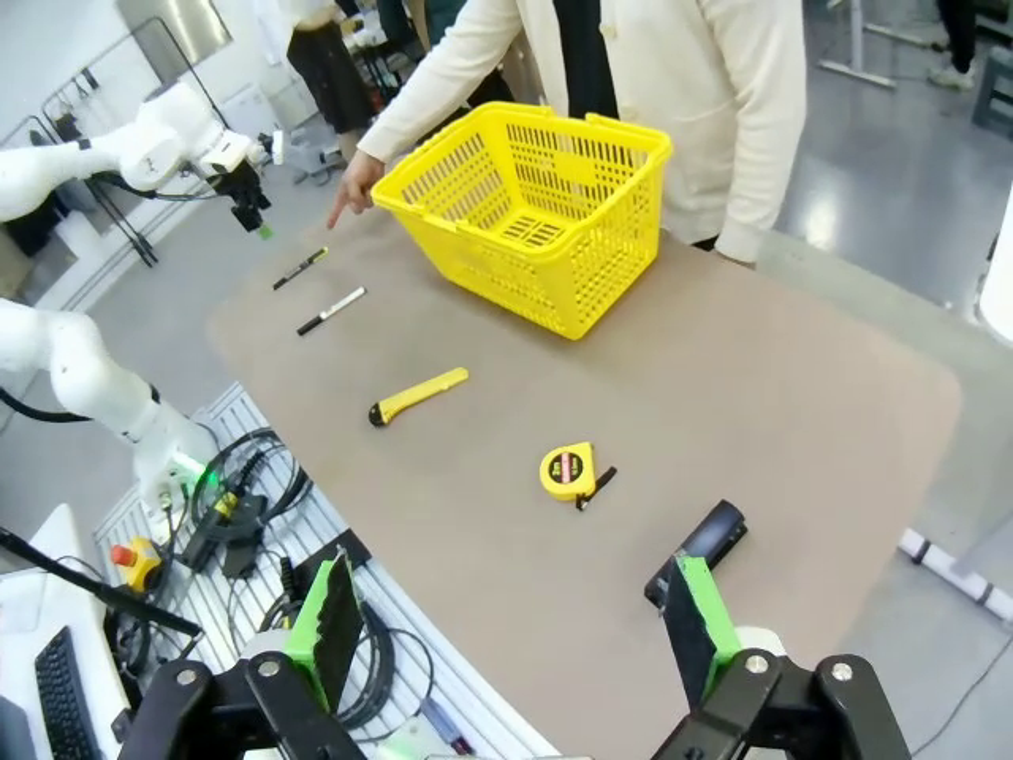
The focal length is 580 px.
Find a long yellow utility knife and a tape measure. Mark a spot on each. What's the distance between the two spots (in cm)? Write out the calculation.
Long yellow utility knife: at (385, 410), depth ≈ 74.7 cm
Tape measure: at (567, 466), depth ≈ 61.4 cm
Difference across the image ≈ 23.2 cm
Depth difference = 74.7 - 61.4 = 13.3 cm
Straight-line distance = √(difference across the image² + depth difference²) = √(23.2² + 13.3²) = 26.7 cm
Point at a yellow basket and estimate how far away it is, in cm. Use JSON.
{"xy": [532, 206], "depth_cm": 91.0}
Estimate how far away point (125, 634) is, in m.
0.82
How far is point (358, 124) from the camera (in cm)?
225.3
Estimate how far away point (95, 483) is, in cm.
234.1
